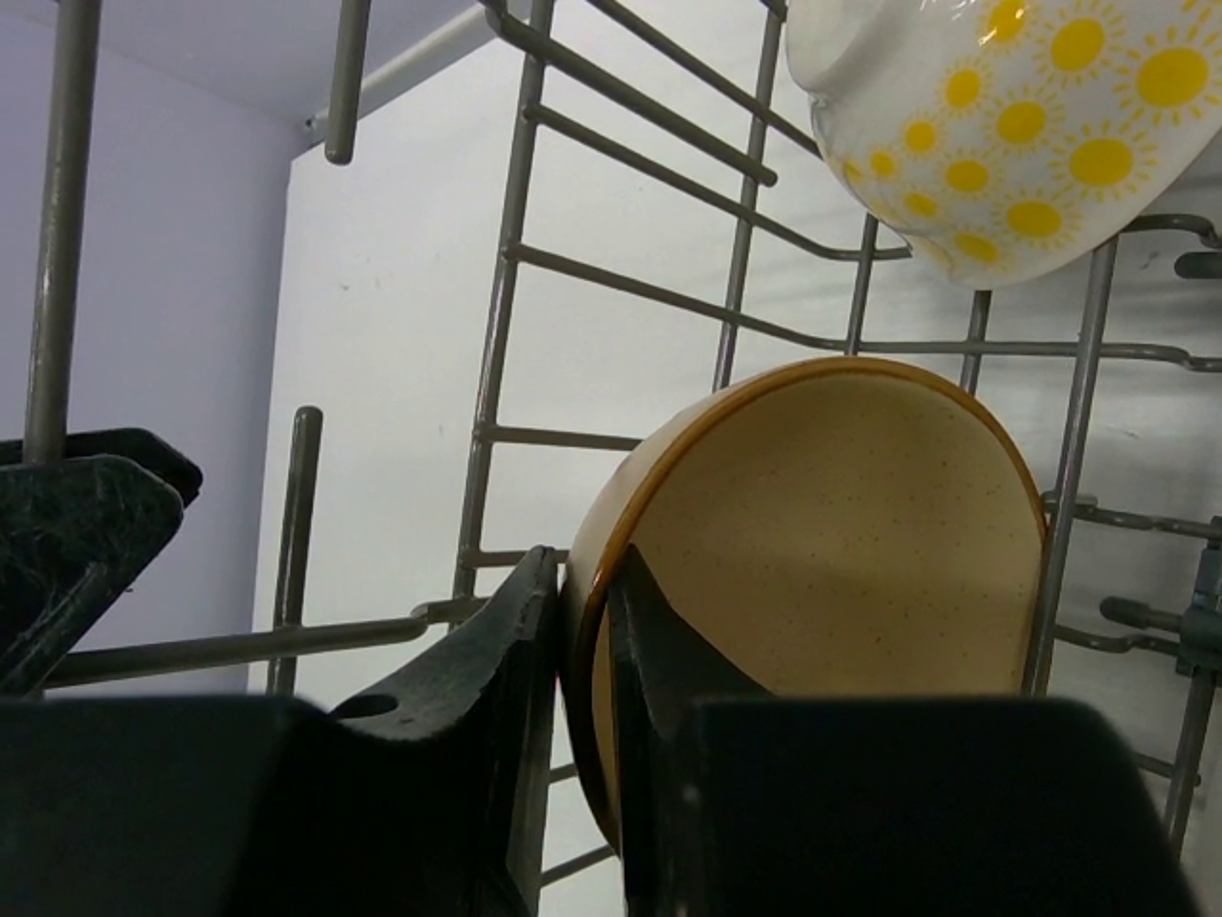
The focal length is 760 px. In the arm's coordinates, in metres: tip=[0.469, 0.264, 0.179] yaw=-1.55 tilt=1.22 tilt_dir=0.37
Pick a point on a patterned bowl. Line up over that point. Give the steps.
Patterned bowl: at (1003, 132)
Spot straight below the gripper: (908, 580)
Gap right in the picture ≈ 0.072 m
Gap up in the picture ≈ 0.084 m
Picture right, in the arm's axes = (cos(yaw), sin(yaw)) = (cos(-1.55), sin(-1.55)) = (0.021, -1.000)
Picture up, in the arm's axes = (-sin(yaw), cos(yaw)) = (1.000, 0.021)
Move = gap right × picture right + gap up × picture up = 0.072 × (0.021, -1.000) + 0.084 × (1.000, 0.021) = (0.086, -0.070) m
Goal = tip + move = (0.469, 0.264) + (0.086, -0.070) = (0.555, 0.194) m
Length of the move = √(0.086² + (-0.070)²) = 0.111 m
Already lined up (within 0.02 m)? 0.111 ≥ 0.02, so no
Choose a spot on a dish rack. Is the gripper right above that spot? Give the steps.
Dish rack: at (1186, 639)
Spot straight below the gripper: (908, 580)
Gap right in the picture ≈ 0.077 m
Gap up in the picture ≈ -0.019 m
Picture right, in the arm's axes = (cos(yaw), sin(yaw)) = (cos(-1.55), sin(-1.55)) = (0.021, -1.000)
Picture up, in the arm's axes = (-sin(yaw), cos(yaw)) = (1.000, 0.021)
Move = gap right × picture right + gap up × picture up = 0.077 × (0.021, -1.000) + (-0.019) × (1.000, 0.021) = (-0.017, -0.077) m
Goal = tip + move = (0.469, 0.264) + (-0.017, -0.077) = (0.452, 0.187) m
Length of the move = √((-0.017)² + (-0.077)²) = 0.079 m
Lined up (within 0.02 m)? 0.079 ≥ 0.02, so no
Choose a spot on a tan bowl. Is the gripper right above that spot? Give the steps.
Tan bowl: at (837, 516)
Spot straight below the gripper: (908, 580)
Gap right in the picture ≈ 0.024 m (as if seen from straight overhead; perspective puts the point's pixel left of the landing spot)
Gap up in the picture ≈ 0.011 m
Picture right, in the arm's axes = (cos(yaw), sin(yaw)) = (cos(-1.55), sin(-1.55)) = (0.021, -1.000)
Picture up, in the arm's axes = (-sin(yaw), cos(yaw)) = (1.000, 0.021)
Move = gap right × picture right + gap up × picture up = 0.024 × (0.021, -1.000) + 0.011 × (1.000, 0.021) = (0.012, -0.024) m
Goal = tip + move = (0.469, 0.264) + (0.012, -0.024) = (0.481, 0.240) m
Length of the move = √(0.012² + (-0.024)²) = 0.027 m
Lined up (within 0.02 m)? 0.027 ≥ 0.02, so no
